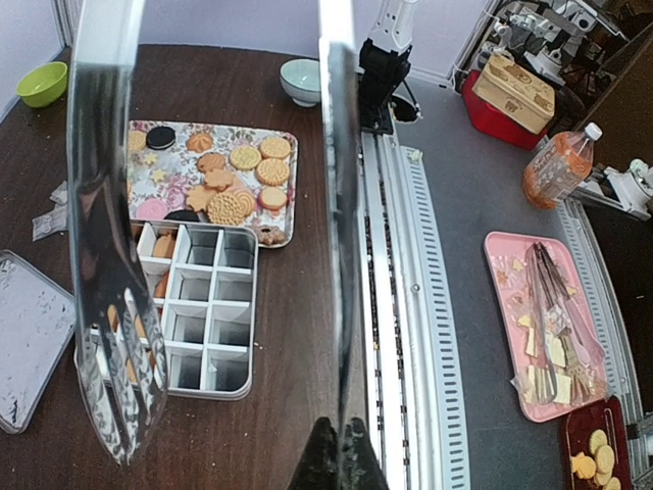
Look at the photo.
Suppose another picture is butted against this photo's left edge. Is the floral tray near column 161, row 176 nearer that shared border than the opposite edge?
yes
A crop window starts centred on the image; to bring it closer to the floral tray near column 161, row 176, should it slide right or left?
left
